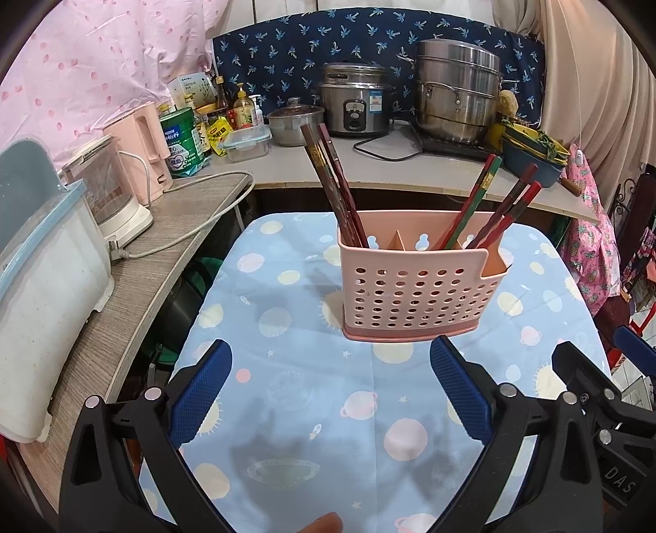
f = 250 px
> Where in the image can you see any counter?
(389, 172)
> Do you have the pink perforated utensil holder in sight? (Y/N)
Y
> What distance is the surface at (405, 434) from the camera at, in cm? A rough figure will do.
21
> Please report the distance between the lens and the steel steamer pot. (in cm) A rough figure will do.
48
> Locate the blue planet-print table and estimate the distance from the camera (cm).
(295, 388), 26 centimeters
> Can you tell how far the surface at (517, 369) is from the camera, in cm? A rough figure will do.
24
